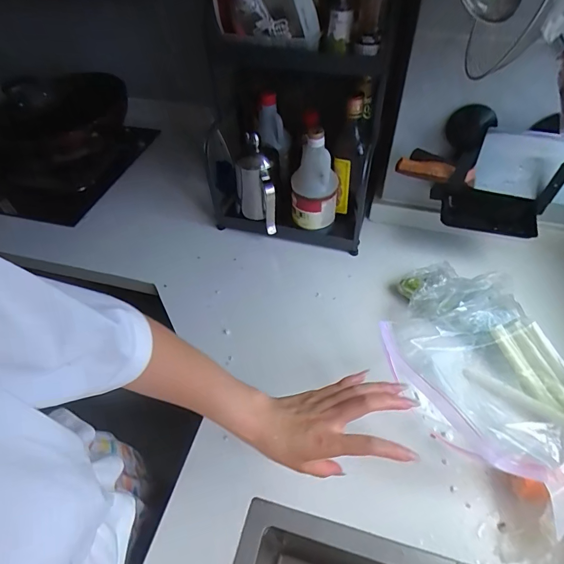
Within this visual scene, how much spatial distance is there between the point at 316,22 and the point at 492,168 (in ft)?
1.19

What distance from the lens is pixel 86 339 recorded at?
1.043 feet

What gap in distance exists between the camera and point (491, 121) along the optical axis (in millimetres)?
618

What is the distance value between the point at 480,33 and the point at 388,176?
28.2 cm

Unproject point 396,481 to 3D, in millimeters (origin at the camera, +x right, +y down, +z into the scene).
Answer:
(152, 265, 508)

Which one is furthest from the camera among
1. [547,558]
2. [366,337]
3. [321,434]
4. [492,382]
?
[366,337]

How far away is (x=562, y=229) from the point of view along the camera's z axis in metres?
0.73

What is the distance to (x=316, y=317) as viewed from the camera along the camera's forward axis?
2.225 feet

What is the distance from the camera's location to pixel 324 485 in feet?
1.68

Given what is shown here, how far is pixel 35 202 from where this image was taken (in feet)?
3.06

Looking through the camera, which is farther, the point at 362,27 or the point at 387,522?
the point at 362,27

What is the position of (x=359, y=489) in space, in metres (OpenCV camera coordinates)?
(0.103, 0.275, 0.507)

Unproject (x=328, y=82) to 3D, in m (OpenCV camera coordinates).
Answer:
(0.077, -0.335, 0.641)

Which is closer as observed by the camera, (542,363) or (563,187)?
(542,363)

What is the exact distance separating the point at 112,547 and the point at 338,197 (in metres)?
0.64

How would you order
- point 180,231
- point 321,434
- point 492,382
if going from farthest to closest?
point 180,231 > point 492,382 > point 321,434

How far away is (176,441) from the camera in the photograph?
0.62 meters

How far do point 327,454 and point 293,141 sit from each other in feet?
1.99

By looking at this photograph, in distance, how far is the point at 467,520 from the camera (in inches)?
18.67

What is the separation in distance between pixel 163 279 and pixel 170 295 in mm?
38

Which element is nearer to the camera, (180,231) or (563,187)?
(563,187)

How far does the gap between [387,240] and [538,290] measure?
32.5cm

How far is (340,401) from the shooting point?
39.4 cm
